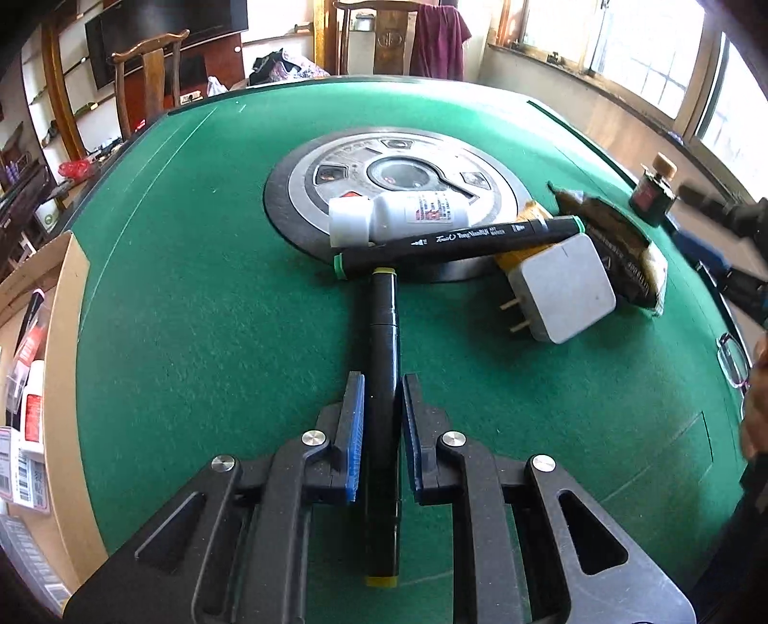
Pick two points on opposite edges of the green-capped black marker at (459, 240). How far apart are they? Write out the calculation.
Actual size ≈ 1.6 cm
Edges: (458, 229), (463, 259)
Apparent size = √((463 − 458)² + (259 − 229)²) = 30 px
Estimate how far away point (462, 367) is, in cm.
13.9
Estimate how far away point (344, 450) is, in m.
0.073
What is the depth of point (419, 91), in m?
0.413
